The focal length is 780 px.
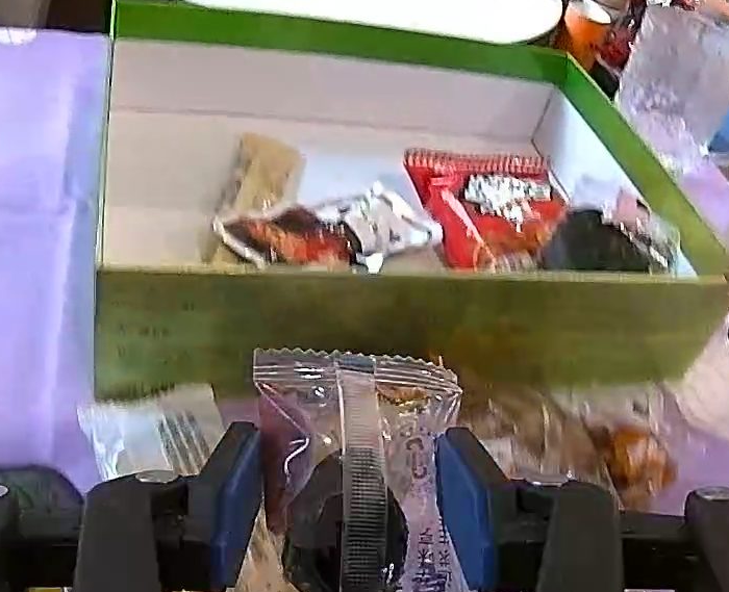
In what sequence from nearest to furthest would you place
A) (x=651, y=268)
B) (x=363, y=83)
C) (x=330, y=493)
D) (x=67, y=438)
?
(x=330, y=493) → (x=67, y=438) → (x=651, y=268) → (x=363, y=83)

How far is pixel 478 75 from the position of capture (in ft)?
1.497

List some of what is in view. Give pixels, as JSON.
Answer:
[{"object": "clear-wrapped dark round snack", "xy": [357, 481]}]

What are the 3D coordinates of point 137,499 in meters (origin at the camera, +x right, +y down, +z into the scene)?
(-0.029, 0.027, 0.096)

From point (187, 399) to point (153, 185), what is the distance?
0.463ft

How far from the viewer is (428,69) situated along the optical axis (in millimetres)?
445

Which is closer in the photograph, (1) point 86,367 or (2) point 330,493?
(2) point 330,493

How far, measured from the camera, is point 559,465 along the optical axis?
0.246 meters

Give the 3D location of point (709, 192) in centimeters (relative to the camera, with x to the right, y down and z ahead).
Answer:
(25.1, -7.3, 52.6)

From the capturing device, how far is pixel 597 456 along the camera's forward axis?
10.57 inches

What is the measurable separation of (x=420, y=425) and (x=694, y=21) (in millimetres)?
470

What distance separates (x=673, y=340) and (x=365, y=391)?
0.235 m

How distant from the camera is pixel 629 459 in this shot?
277 millimetres

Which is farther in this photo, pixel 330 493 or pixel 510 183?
pixel 510 183

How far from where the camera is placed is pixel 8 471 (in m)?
0.233

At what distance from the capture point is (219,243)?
13.06 inches

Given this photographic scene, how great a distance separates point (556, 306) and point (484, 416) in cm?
6.5

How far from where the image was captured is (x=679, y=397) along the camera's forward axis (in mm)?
355
